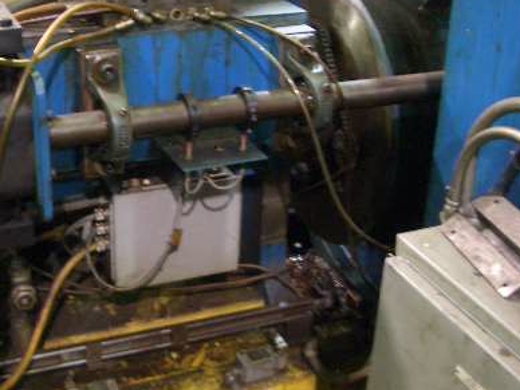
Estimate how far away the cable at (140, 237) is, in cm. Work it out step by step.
Edge pixels: (145, 186), (145, 286)
Physical size ≈ 24.0 cm
Size in pixels = 286 - 186 = 100 px
Focal length ≈ 870 px
Distance from the camera = focal length × physical size / size in pixels = 870 × 24.0 / 100 = 208.8 cm
